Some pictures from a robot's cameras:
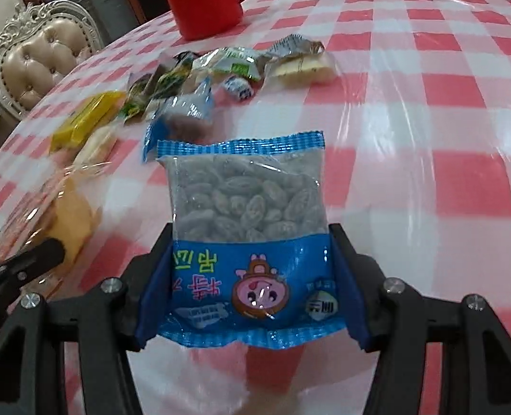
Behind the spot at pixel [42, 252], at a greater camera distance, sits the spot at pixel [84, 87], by 38.4 centimetres.
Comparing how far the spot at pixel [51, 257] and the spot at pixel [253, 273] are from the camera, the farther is the spot at pixel [51, 257].
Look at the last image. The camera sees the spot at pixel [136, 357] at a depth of 14.6 centimetres.
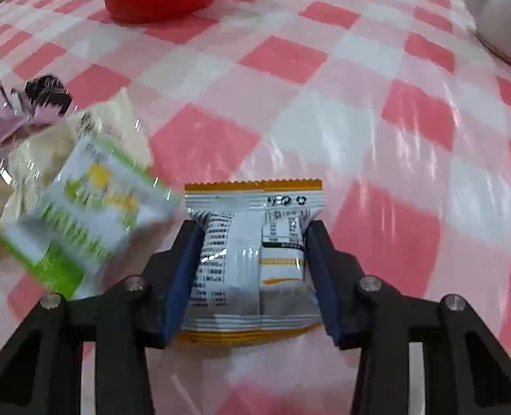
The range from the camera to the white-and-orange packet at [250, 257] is 9.7 centimetres.
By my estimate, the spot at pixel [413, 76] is 19.7 centimetres from the camera.
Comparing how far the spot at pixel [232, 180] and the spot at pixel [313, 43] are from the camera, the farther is the spot at pixel [313, 43].
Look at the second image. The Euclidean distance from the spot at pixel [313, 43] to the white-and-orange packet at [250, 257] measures 19.9 centimetres.
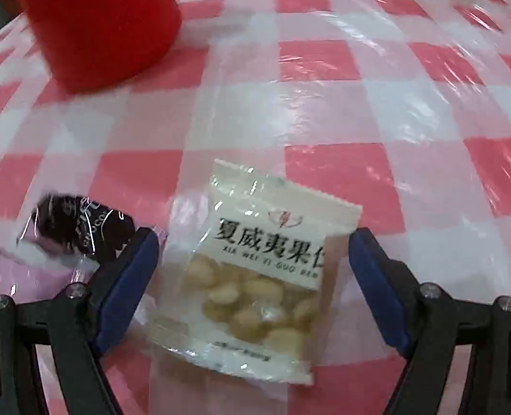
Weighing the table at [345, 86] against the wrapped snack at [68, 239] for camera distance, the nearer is the wrapped snack.
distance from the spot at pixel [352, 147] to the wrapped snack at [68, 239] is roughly 15.2 centimetres
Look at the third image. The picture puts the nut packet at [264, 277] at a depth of 10.5 centimetres.
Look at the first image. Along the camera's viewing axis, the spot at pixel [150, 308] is 7.9 centimetres out.
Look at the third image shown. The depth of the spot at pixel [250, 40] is 20.9 centimetres.
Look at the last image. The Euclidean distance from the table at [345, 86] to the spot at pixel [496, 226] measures 12.9 centimetres.
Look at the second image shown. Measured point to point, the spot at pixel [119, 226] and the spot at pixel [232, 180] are 6.2 centimetres apart.
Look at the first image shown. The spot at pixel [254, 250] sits 10.4 centimetres from the camera.
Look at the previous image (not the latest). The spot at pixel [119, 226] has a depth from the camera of 10.9 centimetres.
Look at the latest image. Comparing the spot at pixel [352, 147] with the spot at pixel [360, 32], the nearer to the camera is the spot at pixel [352, 147].
